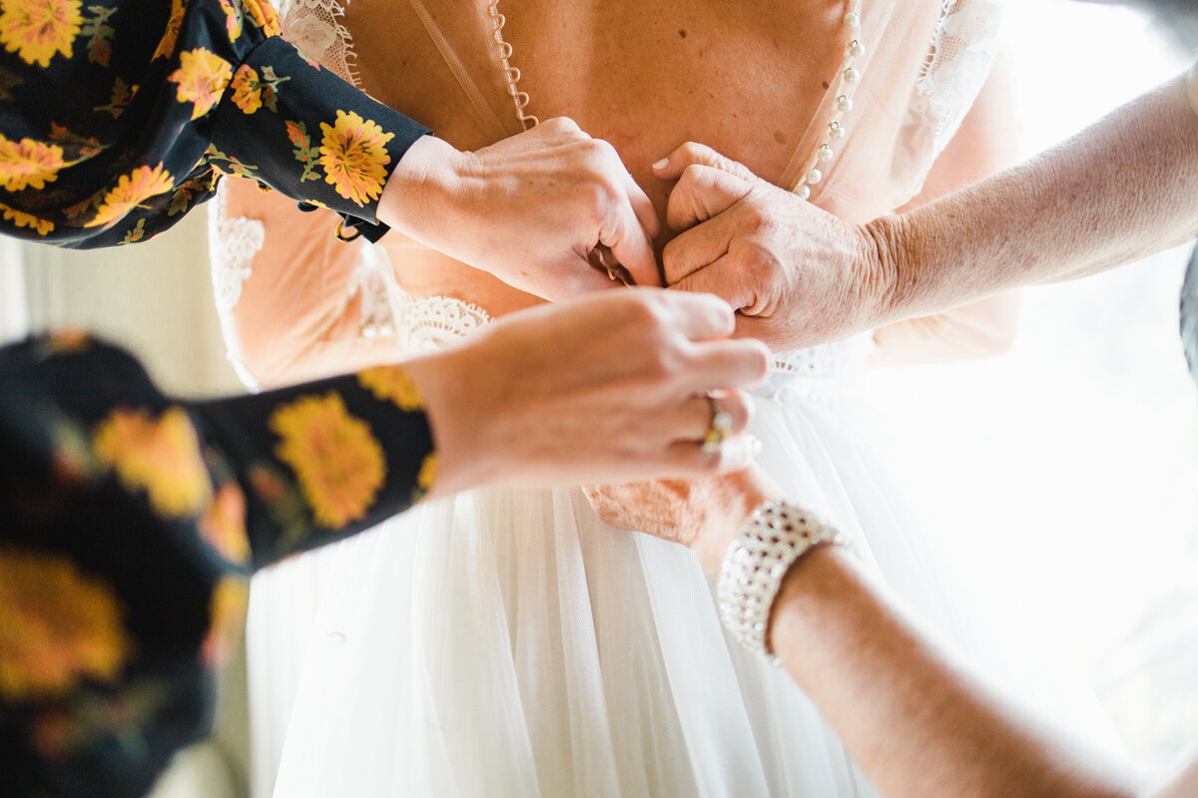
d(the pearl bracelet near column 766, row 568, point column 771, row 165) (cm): 21.5
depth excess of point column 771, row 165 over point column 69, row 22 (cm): 9.7
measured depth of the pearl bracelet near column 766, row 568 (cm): 33.2
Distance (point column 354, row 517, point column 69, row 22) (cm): 25.2
